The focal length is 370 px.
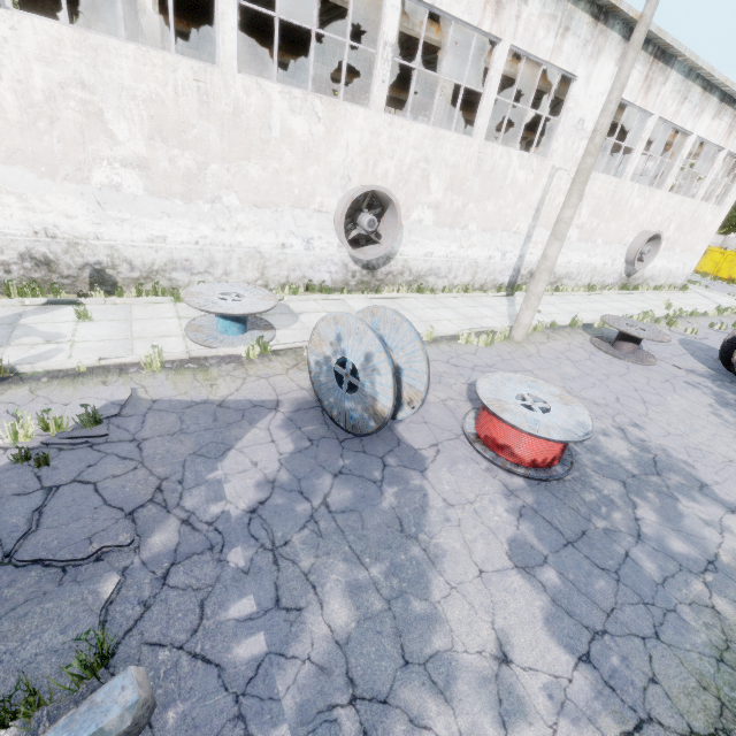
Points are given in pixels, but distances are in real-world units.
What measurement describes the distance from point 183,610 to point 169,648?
1.07 ft

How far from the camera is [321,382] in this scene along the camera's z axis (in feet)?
21.6

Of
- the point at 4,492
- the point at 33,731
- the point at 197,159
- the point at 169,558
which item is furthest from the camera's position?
the point at 197,159

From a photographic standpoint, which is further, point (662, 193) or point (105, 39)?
point (662, 193)

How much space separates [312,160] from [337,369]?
7302 millimetres

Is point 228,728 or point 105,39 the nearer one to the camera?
point 228,728

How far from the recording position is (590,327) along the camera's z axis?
14.5 metres

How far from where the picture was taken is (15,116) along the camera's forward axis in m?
7.34

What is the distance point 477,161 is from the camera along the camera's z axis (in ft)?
42.7

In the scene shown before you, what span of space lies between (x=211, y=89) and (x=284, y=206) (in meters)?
3.02

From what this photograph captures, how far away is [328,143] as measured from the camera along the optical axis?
10352 mm

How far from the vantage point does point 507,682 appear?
3584 mm

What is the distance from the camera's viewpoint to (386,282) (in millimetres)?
13727

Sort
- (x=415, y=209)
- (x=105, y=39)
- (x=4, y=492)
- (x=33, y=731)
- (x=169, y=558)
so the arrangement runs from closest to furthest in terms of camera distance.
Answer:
(x=33, y=731) → (x=169, y=558) → (x=4, y=492) → (x=105, y=39) → (x=415, y=209)

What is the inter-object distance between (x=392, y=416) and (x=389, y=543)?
7.92 ft

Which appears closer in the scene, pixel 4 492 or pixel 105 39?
pixel 4 492

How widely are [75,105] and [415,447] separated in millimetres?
9810

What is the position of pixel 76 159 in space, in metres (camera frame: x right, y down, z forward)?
(-6.39, -4.57, 8.06)

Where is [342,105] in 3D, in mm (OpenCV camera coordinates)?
(-706, -7169, 10039)

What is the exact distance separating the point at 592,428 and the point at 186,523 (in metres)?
6.30

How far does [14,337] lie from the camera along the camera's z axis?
7160 millimetres

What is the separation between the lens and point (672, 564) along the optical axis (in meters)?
5.16

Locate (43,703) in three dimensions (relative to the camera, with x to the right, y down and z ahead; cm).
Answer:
(-248, 256, 281)
